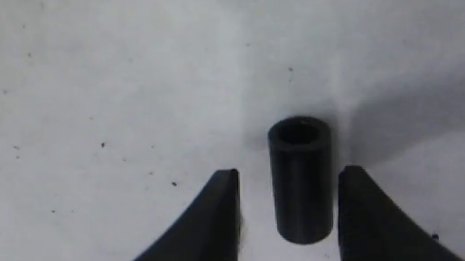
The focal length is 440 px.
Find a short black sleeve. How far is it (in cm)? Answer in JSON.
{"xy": [303, 190], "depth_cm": 12.4}
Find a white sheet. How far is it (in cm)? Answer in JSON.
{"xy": [423, 13], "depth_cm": 11.4}
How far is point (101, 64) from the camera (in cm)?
13.8
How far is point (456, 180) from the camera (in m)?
0.133
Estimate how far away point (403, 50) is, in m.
0.119
